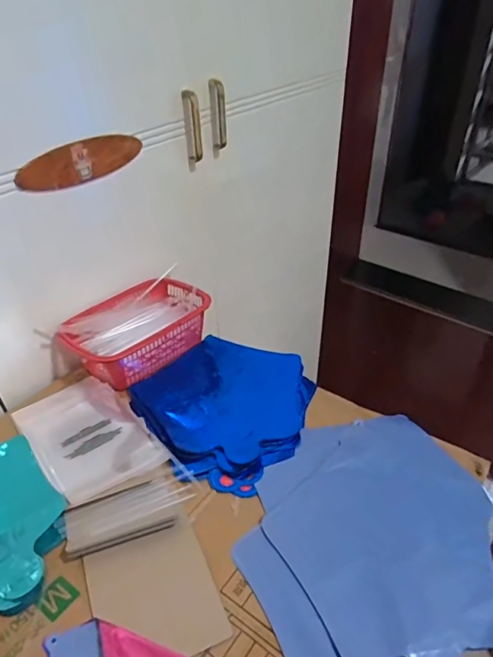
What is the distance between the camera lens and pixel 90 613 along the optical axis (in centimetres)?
40.5

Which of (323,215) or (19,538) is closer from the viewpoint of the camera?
(19,538)

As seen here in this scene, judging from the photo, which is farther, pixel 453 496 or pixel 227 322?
pixel 227 322

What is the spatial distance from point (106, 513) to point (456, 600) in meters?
0.368

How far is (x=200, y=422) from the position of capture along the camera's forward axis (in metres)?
0.593

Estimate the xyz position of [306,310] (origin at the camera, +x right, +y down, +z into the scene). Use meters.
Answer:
(0.188, -0.051, 1.460)

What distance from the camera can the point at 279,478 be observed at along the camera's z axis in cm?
52.3

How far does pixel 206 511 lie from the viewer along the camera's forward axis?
1.595 ft

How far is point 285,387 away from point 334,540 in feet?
0.734

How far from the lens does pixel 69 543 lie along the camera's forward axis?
456mm

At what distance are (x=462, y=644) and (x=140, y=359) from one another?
1.631 ft

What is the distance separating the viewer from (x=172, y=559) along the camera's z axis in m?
0.445

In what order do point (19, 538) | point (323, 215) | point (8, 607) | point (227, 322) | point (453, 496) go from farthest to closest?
point (227, 322), point (323, 215), point (453, 496), point (19, 538), point (8, 607)

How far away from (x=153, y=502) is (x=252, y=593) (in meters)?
0.147

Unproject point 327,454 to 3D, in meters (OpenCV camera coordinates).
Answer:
(0.100, 0.156, 0.555)

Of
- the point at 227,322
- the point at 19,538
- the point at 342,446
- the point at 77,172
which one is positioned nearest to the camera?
the point at 19,538

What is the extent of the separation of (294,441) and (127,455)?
0.207m

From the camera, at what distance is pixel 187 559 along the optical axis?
1.461ft

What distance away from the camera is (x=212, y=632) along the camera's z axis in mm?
393

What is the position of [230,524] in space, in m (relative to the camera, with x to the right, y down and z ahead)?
(-0.017, 0.211, 0.477)

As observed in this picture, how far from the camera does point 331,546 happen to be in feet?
1.519

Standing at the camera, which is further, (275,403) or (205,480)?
(275,403)

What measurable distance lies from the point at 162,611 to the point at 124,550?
2.99 inches
